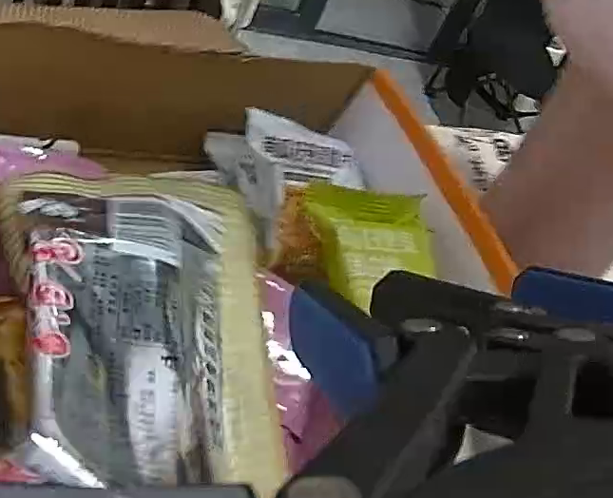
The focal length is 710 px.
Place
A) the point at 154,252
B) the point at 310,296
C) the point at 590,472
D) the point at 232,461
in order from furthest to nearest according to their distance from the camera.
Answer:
the point at 154,252 → the point at 232,461 → the point at 310,296 → the point at 590,472

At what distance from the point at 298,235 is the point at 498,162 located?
0.754ft

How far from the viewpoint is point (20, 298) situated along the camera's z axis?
0.612ft

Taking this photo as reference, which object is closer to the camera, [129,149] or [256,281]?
[256,281]

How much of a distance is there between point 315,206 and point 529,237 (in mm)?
155

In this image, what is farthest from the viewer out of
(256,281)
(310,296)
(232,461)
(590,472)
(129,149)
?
(129,149)

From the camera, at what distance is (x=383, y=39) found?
227.5 cm

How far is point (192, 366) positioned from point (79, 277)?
40mm

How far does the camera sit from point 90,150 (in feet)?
0.988

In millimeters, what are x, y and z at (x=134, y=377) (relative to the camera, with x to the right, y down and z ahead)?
(-43, 34, 180)

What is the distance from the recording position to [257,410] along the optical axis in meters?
0.205

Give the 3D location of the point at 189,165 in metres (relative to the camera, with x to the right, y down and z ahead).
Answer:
(-0.054, -0.038, 0.322)

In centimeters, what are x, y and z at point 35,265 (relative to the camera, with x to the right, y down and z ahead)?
(-7.4, 0.6, 18.8)

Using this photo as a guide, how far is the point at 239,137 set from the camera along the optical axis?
32.0 centimetres

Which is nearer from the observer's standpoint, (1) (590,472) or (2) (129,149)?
(1) (590,472)

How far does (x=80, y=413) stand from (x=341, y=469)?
10.9cm

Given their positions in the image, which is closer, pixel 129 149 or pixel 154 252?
pixel 154 252

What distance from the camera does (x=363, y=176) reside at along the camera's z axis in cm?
33.0

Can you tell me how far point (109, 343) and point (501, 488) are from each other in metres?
0.135

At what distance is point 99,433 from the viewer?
162 mm

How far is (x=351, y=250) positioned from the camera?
25.6cm

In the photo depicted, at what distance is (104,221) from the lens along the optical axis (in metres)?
0.213

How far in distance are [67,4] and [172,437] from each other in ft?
3.088
